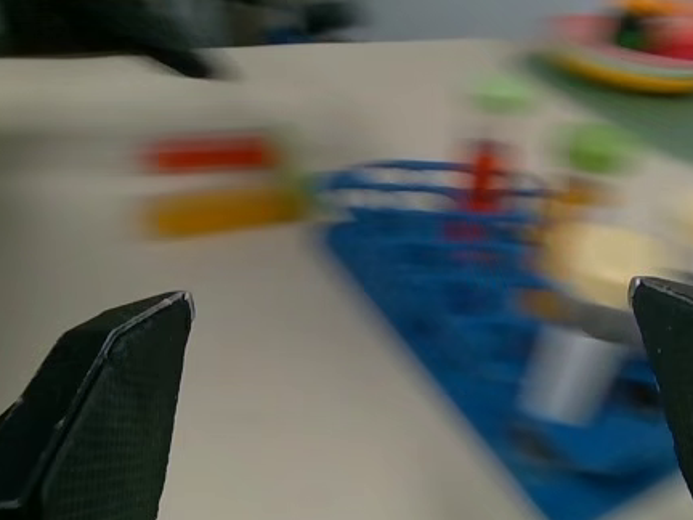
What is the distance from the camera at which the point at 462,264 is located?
0.325 meters

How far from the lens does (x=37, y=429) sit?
0.061m

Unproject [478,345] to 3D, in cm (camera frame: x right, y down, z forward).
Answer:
(5.8, 3.8, 27.5)

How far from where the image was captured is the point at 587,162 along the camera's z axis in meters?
0.280

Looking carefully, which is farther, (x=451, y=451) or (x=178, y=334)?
(x=451, y=451)

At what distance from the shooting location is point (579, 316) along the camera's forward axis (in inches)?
8.55

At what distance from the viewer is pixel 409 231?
1.139 feet

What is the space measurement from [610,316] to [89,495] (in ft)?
0.609

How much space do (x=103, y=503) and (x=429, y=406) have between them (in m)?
0.245

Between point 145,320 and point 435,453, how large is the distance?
21.9 centimetres

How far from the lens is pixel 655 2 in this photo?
745 mm

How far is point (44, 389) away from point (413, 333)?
10.56 inches

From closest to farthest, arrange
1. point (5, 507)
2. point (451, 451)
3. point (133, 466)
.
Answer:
point (5, 507), point (133, 466), point (451, 451)

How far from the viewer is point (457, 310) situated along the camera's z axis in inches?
11.80

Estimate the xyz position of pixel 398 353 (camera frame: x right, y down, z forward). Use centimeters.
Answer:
(2.7, 4.9, 33.0)

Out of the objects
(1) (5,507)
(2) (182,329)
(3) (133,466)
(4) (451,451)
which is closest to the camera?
(1) (5,507)

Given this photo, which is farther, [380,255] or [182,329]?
[380,255]

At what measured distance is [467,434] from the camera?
28.7 centimetres

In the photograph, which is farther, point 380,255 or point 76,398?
point 380,255

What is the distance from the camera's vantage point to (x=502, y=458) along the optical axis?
0.272 m

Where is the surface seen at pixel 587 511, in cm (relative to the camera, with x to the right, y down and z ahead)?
(9.8, 10.2, 25.1)

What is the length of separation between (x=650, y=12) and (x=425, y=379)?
590mm
